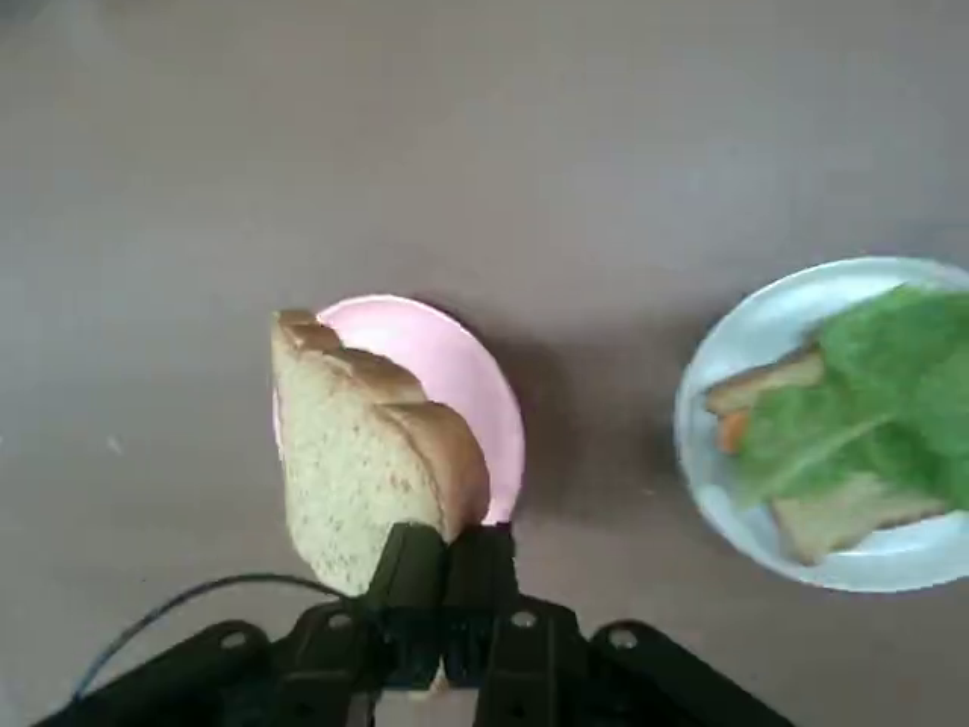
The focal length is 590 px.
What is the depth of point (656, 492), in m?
0.38
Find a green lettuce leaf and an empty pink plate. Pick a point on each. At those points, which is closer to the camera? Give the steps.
Green lettuce leaf: at (863, 394), depth ≈ 29.0 cm
Empty pink plate: at (464, 373), depth ≈ 40.4 cm
Compare the depths: 29.0 < 40.4
Closer: green lettuce leaf
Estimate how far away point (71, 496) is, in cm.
59.9
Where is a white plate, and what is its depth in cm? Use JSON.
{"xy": [700, 438], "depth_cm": 34.5}
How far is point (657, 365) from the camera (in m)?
0.36
